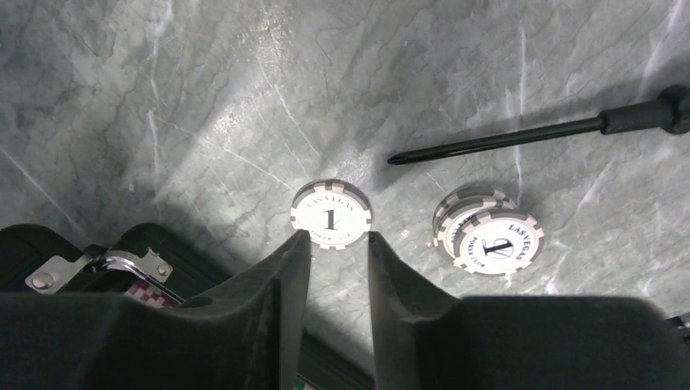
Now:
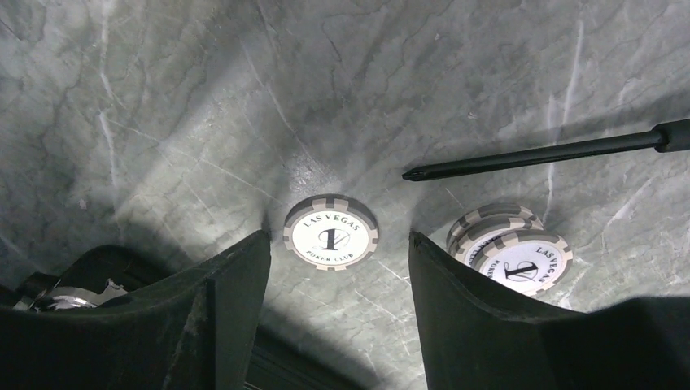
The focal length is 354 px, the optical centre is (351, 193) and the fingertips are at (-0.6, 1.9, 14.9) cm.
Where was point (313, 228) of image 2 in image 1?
[315, 209]
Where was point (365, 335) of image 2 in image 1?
[367, 318]
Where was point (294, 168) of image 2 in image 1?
[298, 156]
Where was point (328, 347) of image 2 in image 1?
[334, 329]
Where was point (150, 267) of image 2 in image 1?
[181, 244]
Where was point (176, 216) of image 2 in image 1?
[203, 199]
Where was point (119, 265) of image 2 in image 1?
[156, 237]
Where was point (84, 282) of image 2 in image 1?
[129, 248]
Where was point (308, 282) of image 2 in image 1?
[314, 262]
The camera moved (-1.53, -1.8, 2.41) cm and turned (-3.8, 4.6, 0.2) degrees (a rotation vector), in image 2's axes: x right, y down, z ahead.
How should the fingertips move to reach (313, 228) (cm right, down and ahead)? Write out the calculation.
In image 1: (315, 209)
Lens distortion: small
With the camera's turn undone = (315, 209) rotated by (3.8, -4.6, -0.2) degrees = (286, 186)
Disparity in y = 186 - 228 = -42 px
Pixels from centre = 186 - 193 = -7 px
Depth = (focal length * move down - pixels from centre * move ahead) / disparity = (354 * (-1.8) - (-7) * 2.41) / (-42) = (-637.2 - (-16.87)) / (-42) = -620.33 / (-42) = 14.8 cm
Right of the camera = (x - centre x) * depth / focal length = (313 - 351) * 14.8 / 354 = -1.6 cm
Down from the camera = (y - centre y) * depth / focal length = (228 - 193) * 14.8 / 354 = 1.5 cm
Offset = (right, down, depth) - fingertips = (-1.6, 1.5, 14.8) - (-0.6, 1.9, 14.9) = (-1.0, -0.4, -0.1) cm
If I closed now, would that point be between the fingertips? yes
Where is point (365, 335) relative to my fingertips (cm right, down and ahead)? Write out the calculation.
In image 1: (367, 318)
Lens distortion: small
With the camera's turn undone = (367, 318) rotated by (3.8, -4.6, -0.2) degrees = (339, 292)
Disparity in y = 292 - 335 = -43 px
Pixels from centre = 292 - 193 = 99 px
Depth = (focal length * move down - pixels from centre * move ahead) / disparity = (354 * (-1.8) - 99 * 2.41) / (-43) = (-637.2 - 238.59) / (-43) = -875.79 / (-43) = 20.4 cm
Right of the camera = (x - centre x) * depth / focal length = (365 - 351) * 20.4 / 354 = 0.8 cm
Down from the camera = (y - centre y) * depth / focal length = (335 - 193) * 20.4 / 354 = 8.2 cm
Offset = (right, down, depth) - fingertips = (0.8, 8.2, 20.4) - (-0.6, 1.9, 14.9) = (1.4, 6.3, 5.5) cm
If I closed now, would that point be between the fingertips? no
